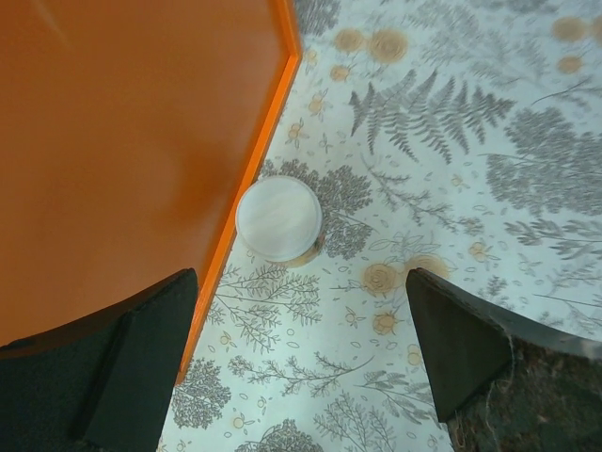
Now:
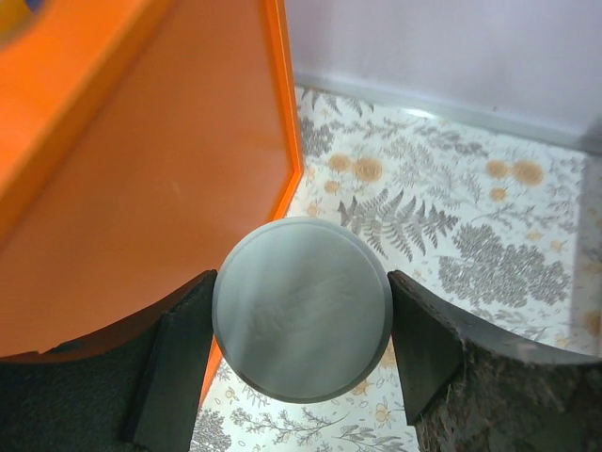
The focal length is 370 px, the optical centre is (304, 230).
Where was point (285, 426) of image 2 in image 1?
[295, 374]
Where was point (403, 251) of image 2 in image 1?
[437, 151]
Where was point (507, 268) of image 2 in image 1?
[581, 165]
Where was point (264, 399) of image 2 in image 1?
[268, 345]
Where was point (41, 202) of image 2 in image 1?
out of view
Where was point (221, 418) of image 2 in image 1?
[217, 368]
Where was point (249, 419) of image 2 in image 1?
[251, 368]
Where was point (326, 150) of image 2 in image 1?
[331, 24]
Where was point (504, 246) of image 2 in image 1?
[578, 135]
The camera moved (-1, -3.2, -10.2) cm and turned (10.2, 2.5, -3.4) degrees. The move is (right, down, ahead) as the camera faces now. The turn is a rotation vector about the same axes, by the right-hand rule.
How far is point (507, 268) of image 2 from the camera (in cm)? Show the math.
In image 1: (581, 165)
Lens distortion: small
Without the rotation = (581, 165) rotated by (-10.2, -2.5, 3.4) degrees = (555, 248)
Disparity in x = 555 - 507 = 48 px
Pixels from centre = 555 - 304 = 251 px
Depth = (focal length * move right - pixels from centre * move ahead) / disparity = (370 * (-1) - 251 * (-10.2)) / 48 = (-370 - (-2560.2)) / 48 = 2190.2 / 48 = 45.6 cm
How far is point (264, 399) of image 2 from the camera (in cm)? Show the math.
In image 1: (268, 345)
Lens distortion: small
Without the rotation = (268, 345) rotated by (-10.2, -2.5, 3.4) degrees = (239, 420)
Disparity in x = 239 - 264 = -25 px
Pixels from centre = 239 - 304 = -65 px
Depth = (focal length * move right - pixels from centre * move ahead) / disparity = (370 * (-1) - (-65) * (-10.2)) / (-25) = (-370 - 663) / (-25) = -1033 / (-25) = 41.3 cm
